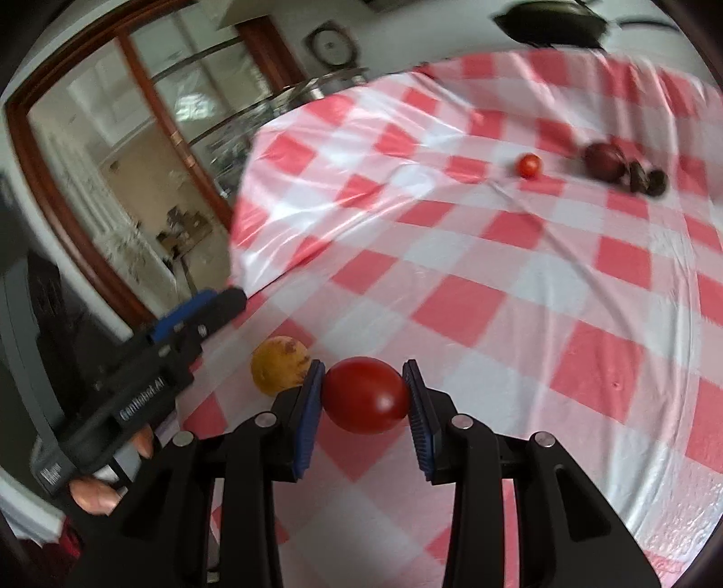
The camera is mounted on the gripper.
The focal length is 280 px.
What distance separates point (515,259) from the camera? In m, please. about 0.205 m
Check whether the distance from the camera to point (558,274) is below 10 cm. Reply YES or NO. NO
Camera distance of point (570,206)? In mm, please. about 220 mm
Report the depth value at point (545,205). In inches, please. about 9.3 in
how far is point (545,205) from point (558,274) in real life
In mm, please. about 110 mm
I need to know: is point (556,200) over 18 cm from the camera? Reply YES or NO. YES
